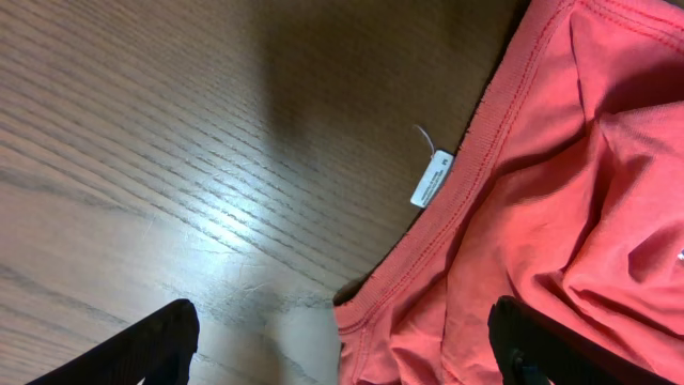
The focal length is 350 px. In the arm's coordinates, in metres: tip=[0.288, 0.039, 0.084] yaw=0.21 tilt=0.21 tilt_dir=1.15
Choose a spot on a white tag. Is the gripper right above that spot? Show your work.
White tag: at (431, 182)
Going straight down, the gripper lands at: (321, 206)
Gap right in the image ≈ 0.060 m
Gap up in the image ≈ 0.013 m
Image right, in the arm's axes = (cos(yaw), sin(yaw)) = (cos(0.21), sin(0.21)) = (0.978, 0.208)
Image up, in the arm's axes = (-sin(yaw), cos(yaw)) = (-0.208, 0.978)
Move = gap right × image right + gap up × image up = 0.060 × (0.978, 0.208) + 0.013 × (-0.208, 0.978) = (0.056, 0.025) m
Target = tip + move = (0.288, 0.039) + (0.056, 0.025) = (0.344, 0.064) m
Distance to move = √(0.056² + 0.025²) = 0.061 m
Lined up (within 0.02 m)? 0.061 ≥ 0.02, so no
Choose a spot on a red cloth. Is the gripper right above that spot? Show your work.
Red cloth: at (549, 226)
Going straight down, the gripper lands at: (321, 206)
Gap right in the image ≈ 0.113 m
Gap up in the image ≈ -0.004 m
Image right, in the arm's axes = (cos(yaw), sin(yaw)) = (cos(0.21), sin(0.21)) = (0.978, 0.208)
Image up, in the arm's axes = (-sin(yaw), cos(yaw)) = (-0.208, 0.978)
Move = gap right × image right + gap up × image up = 0.113 × (0.978, 0.208) + (-0.004) × (-0.208, 0.978) = (0.111, 0.020) m
Target = tip + move = (0.288, 0.039) + (0.111, 0.020) = (0.399, 0.059) m
Distance to move = √(0.111² + 0.020²) = 0.113 m
Lined up (within 0.02 m)? 0.113 ≥ 0.02, so no
